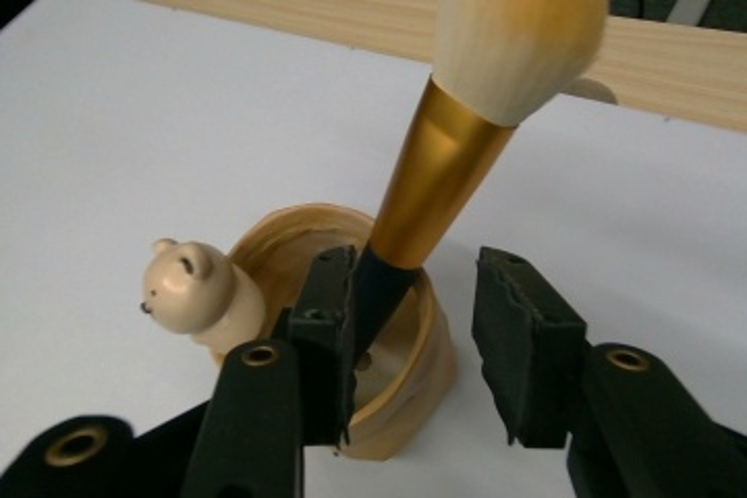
If you removed whichever of the cup @ (x=420, y=382) or the bear @ (x=189, y=289) is further right in the image, which would remain? the bear
If y coordinates were measured upward from the bottom edge of the photo, which of the brush @ (x=445, y=164) or the bear @ (x=189, y=289) would have the smaller y? the bear
Counting the cup @ (x=420, y=382) and the bear @ (x=189, y=289), how many lie further left in the image than the bear @ (x=189, y=289): none or one? none
If the picture were mirrored top-to-bottom, would the brush @ (x=445, y=164) then sit nearer the bottom edge than the cup @ (x=420, y=382)? yes
